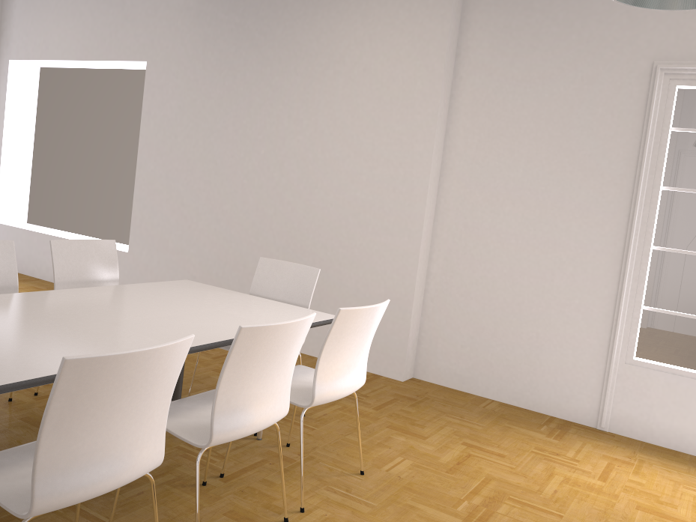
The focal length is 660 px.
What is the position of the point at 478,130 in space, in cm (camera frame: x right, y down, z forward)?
(99, -99, 502)

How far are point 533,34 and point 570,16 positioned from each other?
278 mm

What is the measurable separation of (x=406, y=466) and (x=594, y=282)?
6.48ft

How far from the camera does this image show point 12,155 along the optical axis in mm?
7962

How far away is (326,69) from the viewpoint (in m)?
5.49

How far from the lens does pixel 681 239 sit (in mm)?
4391

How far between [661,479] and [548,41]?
2.99m

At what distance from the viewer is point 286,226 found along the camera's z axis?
5749 mm

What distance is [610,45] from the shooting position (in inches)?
178

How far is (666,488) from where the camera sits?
3763 millimetres

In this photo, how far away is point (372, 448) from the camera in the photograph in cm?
381

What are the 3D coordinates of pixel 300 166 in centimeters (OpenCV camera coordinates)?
(-40, -81, 565)

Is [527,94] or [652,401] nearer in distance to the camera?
[652,401]

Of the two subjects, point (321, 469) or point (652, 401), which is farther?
point (652, 401)

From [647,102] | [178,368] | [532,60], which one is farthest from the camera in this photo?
[532,60]

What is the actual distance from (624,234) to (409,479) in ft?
7.54

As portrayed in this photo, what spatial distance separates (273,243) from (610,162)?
9.25 feet

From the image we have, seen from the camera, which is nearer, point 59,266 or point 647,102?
point 59,266

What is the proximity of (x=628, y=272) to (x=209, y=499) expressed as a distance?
3.10 m

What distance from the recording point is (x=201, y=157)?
20.4 feet

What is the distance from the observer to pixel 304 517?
2.94m

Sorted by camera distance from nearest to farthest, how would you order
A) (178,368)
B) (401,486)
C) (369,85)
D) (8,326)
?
(178,368), (8,326), (401,486), (369,85)

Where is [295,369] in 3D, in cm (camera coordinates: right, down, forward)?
(-27, 56, 348)
